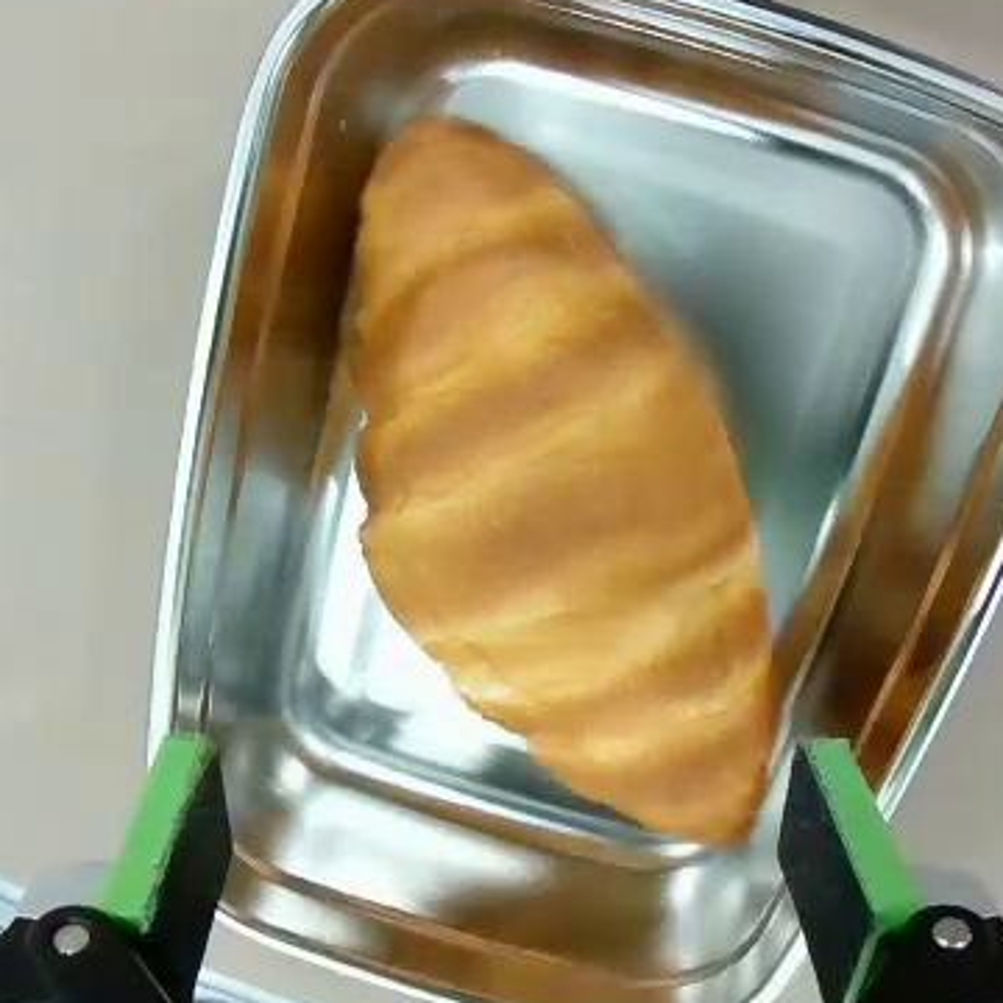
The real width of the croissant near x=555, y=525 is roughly 66 mm.
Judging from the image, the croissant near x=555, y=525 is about 132 mm long.
